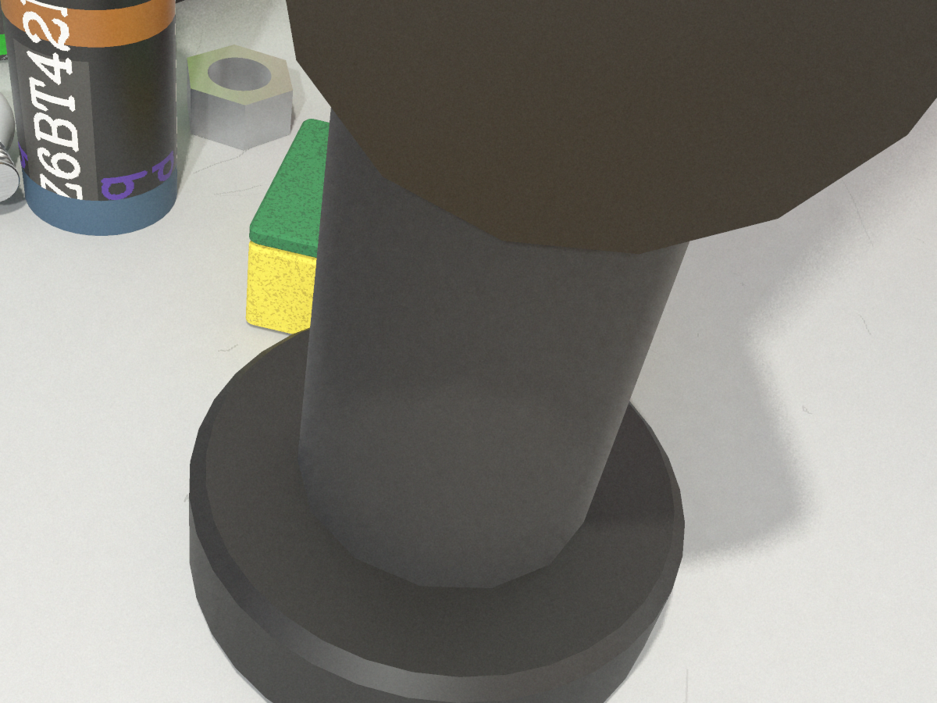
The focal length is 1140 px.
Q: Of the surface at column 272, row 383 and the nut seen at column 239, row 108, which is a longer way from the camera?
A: the nut seen at column 239, row 108
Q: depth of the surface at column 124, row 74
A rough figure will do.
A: 35 cm
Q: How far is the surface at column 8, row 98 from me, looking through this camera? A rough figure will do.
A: 44 cm
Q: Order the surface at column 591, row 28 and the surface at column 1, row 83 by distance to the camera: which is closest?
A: the surface at column 591, row 28
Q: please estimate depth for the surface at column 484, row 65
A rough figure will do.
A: 16 cm
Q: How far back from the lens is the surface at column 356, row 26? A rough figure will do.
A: 15 cm
